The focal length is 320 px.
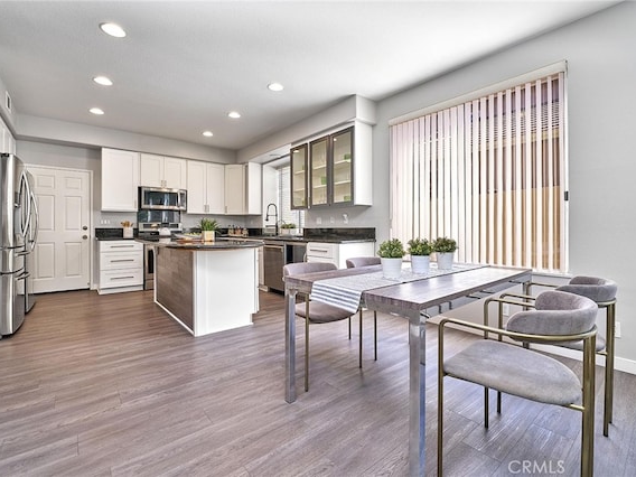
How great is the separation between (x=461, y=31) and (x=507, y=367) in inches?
107

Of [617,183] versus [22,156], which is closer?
[617,183]

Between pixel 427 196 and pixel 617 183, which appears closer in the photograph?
pixel 617 183

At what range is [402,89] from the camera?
3.84 m

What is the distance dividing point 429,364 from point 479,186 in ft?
6.10

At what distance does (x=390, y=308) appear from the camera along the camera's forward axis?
54.2 inches

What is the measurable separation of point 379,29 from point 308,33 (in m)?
0.60

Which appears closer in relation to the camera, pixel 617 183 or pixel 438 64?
pixel 617 183

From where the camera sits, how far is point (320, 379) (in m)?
2.22

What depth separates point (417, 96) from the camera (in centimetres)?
377

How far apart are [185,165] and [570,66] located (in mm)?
5845

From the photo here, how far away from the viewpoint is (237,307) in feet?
11.1

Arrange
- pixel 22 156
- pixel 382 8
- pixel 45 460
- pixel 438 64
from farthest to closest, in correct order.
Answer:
pixel 22 156 → pixel 438 64 → pixel 382 8 → pixel 45 460

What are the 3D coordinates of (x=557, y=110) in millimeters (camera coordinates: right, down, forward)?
(2003, -1076, 2702)

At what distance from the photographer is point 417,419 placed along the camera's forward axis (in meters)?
1.25

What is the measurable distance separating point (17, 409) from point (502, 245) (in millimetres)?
3851

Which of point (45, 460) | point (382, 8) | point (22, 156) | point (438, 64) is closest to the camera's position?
point (45, 460)

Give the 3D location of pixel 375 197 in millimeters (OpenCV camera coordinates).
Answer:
(775, -552, 4300)

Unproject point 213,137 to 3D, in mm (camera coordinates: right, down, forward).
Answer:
(-1958, -1887, 5856)

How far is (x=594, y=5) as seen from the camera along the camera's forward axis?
2.42 metres

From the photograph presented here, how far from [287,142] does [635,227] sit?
14.2 feet

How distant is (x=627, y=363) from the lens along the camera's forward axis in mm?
2370

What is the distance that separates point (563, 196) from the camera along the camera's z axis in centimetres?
266
